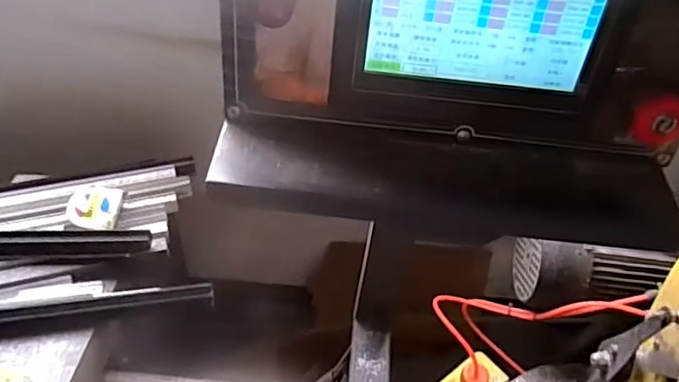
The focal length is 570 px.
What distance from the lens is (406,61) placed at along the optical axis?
40.9 centimetres

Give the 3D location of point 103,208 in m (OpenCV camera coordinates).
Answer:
(-0.324, 0.025, 0.790)

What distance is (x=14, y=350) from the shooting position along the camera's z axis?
702 mm

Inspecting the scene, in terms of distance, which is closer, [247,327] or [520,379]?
[520,379]

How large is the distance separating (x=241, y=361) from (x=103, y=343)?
27.85 inches

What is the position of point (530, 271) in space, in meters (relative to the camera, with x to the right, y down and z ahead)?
(0.268, 0.113, 0.796)

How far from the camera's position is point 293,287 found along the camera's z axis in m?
1.408

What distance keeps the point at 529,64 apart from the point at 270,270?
1084 millimetres

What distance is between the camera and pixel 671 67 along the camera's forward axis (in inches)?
16.02

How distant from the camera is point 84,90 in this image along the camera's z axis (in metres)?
1.570

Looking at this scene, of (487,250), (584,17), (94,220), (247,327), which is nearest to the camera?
(584,17)

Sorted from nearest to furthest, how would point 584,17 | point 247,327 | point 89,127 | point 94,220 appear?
point 584,17
point 94,220
point 247,327
point 89,127

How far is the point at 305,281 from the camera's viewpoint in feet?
4.577

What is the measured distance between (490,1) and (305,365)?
3.880 feet

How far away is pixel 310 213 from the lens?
138.0cm

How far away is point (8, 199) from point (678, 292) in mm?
888

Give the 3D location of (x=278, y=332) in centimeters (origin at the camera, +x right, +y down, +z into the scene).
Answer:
(-15.0, 35.0, 141.6)

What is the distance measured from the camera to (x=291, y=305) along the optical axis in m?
1.410

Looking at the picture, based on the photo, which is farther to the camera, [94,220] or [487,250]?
[487,250]

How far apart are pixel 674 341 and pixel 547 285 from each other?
166 millimetres

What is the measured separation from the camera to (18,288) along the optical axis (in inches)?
29.61

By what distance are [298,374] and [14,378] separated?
32.43 inches

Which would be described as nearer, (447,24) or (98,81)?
(447,24)
